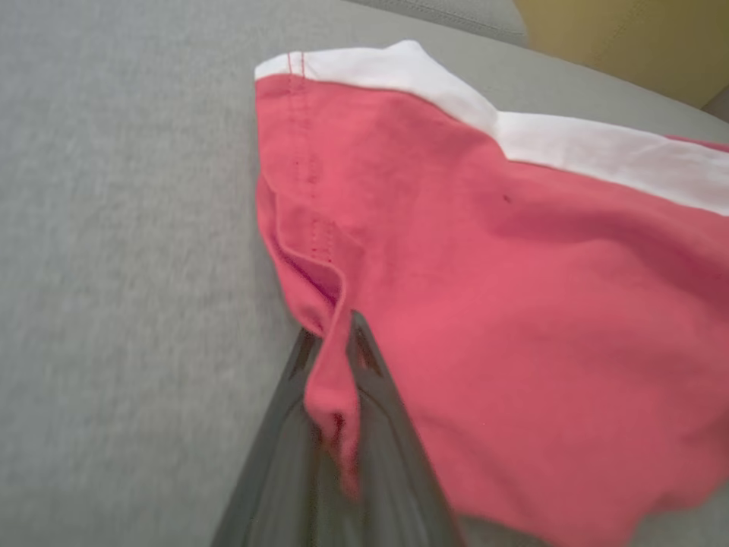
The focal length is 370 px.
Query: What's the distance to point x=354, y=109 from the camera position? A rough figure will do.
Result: About 13cm
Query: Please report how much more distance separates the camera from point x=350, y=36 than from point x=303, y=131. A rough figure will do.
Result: About 9cm
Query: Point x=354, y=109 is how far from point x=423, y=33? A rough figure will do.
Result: About 18cm
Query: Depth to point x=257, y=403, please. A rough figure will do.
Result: About 9cm
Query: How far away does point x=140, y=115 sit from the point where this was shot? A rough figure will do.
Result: About 13cm
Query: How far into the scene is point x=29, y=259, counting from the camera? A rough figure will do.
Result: About 9cm
